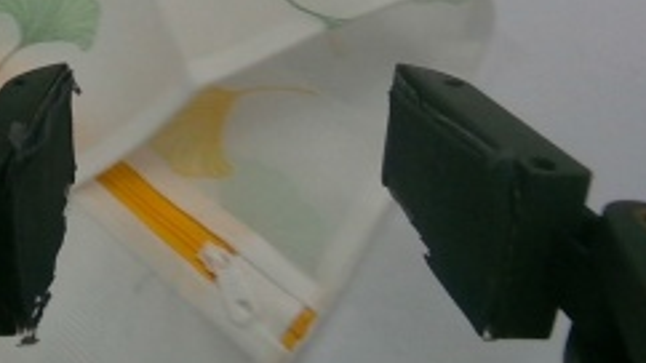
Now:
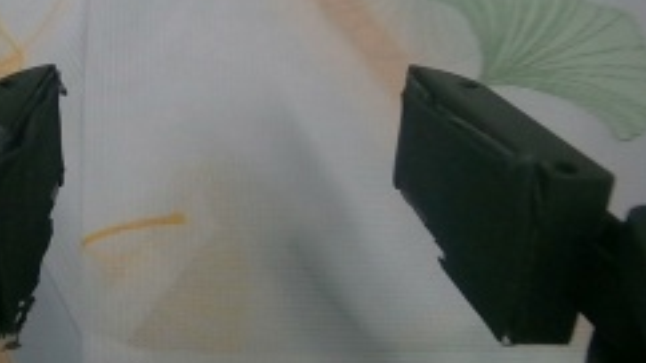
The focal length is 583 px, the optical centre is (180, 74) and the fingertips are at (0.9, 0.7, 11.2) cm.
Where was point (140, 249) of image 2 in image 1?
out of view
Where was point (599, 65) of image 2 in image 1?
[76, 17]
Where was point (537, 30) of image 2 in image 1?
[50, 10]
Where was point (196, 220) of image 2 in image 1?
out of view
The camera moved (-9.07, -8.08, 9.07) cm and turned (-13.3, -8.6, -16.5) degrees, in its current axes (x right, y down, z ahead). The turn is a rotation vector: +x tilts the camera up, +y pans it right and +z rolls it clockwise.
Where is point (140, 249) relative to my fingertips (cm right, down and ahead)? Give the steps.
Same point in image 1: out of view, so can't triangulate
Depth: about 13.2 cm
Right of the camera = (x - centre x) * depth / focal length = (140 - 180) * 13.2 / 583 = -0.9 cm
Down from the camera = (y - centre y) * depth / focal length = (249 - 74) * 13.2 / 583 = 4.0 cm
Offset = (right, down, depth) - fingertips = (-0.9, 4.0, 13.2) - (0.9, 0.7, 11.2) = (-1.8, 3.3, 2.0) cm
Between the fingers? no
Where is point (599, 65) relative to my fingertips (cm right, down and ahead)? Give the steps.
Same point in image 1: (76, 17)
Lens distortion: small
Without the rotation = (76, 17) rotated by (13.3, 8.6, 16.5) degrees = (202, -138)
Parallax in x = 202 - 599 = -397 px
Pixels from centre = 202 - 180 = 22 px
Depth = (focal length * move right - pixels from centre * move ahead) / parallax = (583 * (-9.07) - 22 * 9.07) / (-397) = (-5287.81 - 199.54) / (-397) = -5487.35 / (-397) = 13.8 cm
Right of the camera = (x - centre x) * depth / focal length = (599 - 180) * 13.8 / 583 = 9.9 cm
Down from the camera = (y - centre y) * depth / focal length = (65 - 74) * 13.8 / 583 = -0.2 cm
Offset = (right, down, depth) - fingertips = (9.9, -0.2, 13.8) - (0.9, 0.7, 11.2) = (9.0, -0.9, 2.6) cm
Between the fingers? no
